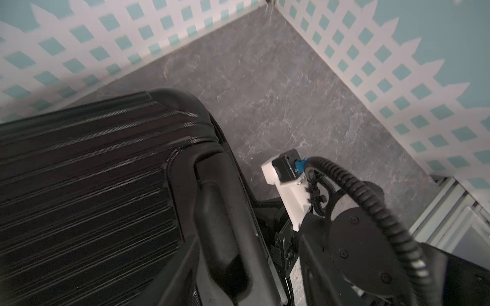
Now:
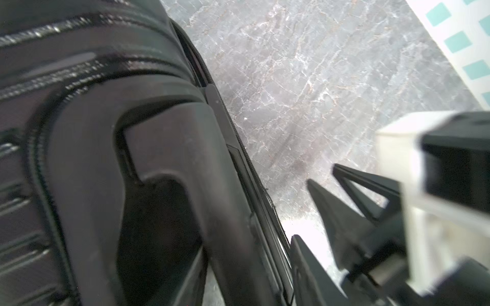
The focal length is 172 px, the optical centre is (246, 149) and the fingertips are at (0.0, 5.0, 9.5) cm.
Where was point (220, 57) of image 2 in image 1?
[235, 119]
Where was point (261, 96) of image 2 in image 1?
[262, 143]
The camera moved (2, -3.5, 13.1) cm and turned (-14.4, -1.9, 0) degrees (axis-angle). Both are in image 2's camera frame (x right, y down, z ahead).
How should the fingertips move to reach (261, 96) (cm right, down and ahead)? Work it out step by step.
In image 1: (262, 143)
Lens distortion: small
Corrected for the turn = (262, 143) rotated by (14.4, 1.9, 0) degrees = (269, 98)
Disparity in x = 269 − 261 = 8 px, too small to triangulate
Estimated depth ≈ 28.0 cm
Right of the camera ≈ 2.5 cm
Down from the camera ≈ -8.2 cm
Offset = (right, down, depth) − fingertips = (2.5, -8.2, 28.0) − (0.0, 5.0, 9.5) = (2.5, -13.2, 18.5) cm
Between the fingers? no
